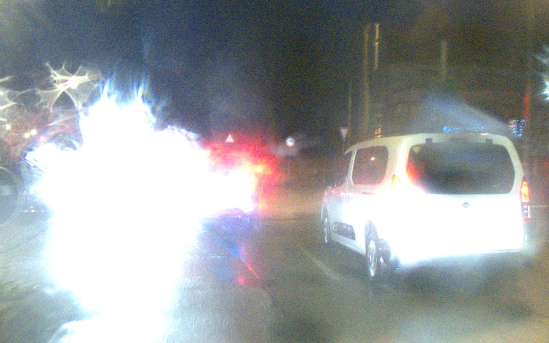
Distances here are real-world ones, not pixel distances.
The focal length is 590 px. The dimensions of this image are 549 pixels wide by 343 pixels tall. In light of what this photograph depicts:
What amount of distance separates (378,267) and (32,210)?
373 centimetres

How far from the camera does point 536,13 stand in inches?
639

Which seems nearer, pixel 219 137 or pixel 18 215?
pixel 18 215

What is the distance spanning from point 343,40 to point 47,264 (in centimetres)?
3118

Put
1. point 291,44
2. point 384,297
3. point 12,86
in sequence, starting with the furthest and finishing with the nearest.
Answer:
point 12,86 > point 291,44 > point 384,297

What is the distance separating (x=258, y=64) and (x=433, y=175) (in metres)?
37.6

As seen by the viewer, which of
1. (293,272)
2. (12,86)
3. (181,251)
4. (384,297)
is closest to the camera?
(384,297)

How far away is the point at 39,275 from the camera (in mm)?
8483

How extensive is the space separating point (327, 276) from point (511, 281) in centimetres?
301

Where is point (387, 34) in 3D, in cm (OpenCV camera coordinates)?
(888, -1026, 4657)

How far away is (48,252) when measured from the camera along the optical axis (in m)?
10.6

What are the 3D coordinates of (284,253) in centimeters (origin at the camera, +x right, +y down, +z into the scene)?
(19, 143, 1090)

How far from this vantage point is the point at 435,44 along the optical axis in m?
44.7

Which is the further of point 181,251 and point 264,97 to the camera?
point 264,97

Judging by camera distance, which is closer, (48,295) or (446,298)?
(446,298)

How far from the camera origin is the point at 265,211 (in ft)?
41.5

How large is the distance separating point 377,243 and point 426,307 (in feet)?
4.22

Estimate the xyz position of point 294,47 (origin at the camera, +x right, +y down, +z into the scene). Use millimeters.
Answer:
(1223, -7162, 35898)

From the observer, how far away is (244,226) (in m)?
12.5

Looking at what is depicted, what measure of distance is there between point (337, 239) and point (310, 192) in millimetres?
23574

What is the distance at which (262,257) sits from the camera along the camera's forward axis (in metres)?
10.4

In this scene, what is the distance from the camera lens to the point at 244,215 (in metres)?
12.5

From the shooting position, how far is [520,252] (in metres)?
6.44
